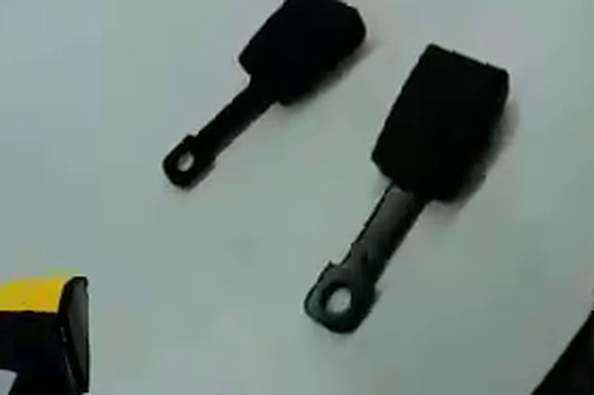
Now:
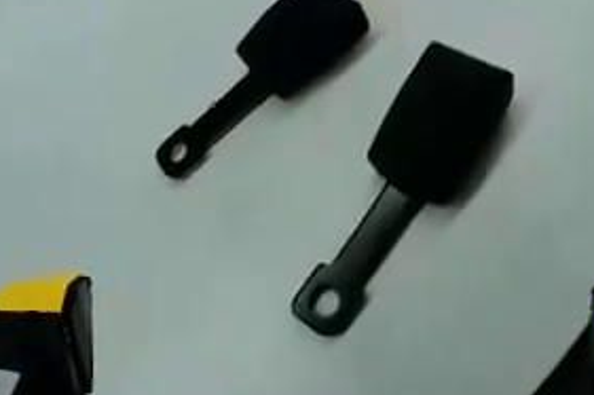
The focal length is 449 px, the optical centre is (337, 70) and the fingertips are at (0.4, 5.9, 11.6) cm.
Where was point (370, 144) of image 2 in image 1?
[374, 146]
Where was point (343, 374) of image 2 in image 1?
[354, 372]
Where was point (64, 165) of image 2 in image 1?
[68, 178]
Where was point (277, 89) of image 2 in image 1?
[280, 97]
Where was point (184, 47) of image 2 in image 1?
[184, 57]
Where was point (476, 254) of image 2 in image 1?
[480, 250]
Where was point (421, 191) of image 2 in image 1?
[425, 189]
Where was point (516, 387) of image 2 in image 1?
[527, 384]
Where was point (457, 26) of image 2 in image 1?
[452, 28]
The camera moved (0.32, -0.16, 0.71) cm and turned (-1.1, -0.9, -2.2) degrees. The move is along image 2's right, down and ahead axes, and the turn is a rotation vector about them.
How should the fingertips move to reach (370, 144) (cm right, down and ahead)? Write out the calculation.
In image 1: (374, 146)
Lens distortion: small
With the camera's turn undone = (374, 146) rotated by (1.1, 0.9, 2.2) degrees = (378, 139)
Disparity in x = 378 - 370 = 8 px, too small to triangulate
Estimated depth ≈ 22.0 cm
Right of the camera = (x - centre x) × depth / focal length = (370 - 337) × 22.0 / 449 = 1.6 cm
Down from the camera = (y - centre y) × depth / focal length = (144 - 70) × 22.0 / 449 = 3.6 cm
Offset = (right, down, depth) - fingertips = (1.6, 3.6, 22.0) - (0.4, 5.9, 11.6) = (1.2, -2.3, 10.4) cm
Is that point where the fingertips would close? no
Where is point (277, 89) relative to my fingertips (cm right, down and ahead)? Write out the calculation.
In image 1: (280, 97)
Lens distortion: small
With the camera's turn undone = (280, 97) rotated by (1.1, 0.9, 2.2) degrees = (286, 86)
Disparity in x = 286 - 277 = 9 px, too small to triangulate
Estimated depth ≈ 26.4 cm
Right of the camera = (x - centre x) × depth / focal length = (277 - 337) × 26.4 / 449 = -3.5 cm
Down from the camera = (y - centre y) × depth / focal length = (89 - 70) × 26.4 / 449 = 1.1 cm
Offset = (right, down, depth) - fingertips = (-3.5, 1.1, 26.4) - (0.4, 5.9, 11.6) = (-3.9, -4.8, 14.8) cm
Is that point where the fingertips would close? no
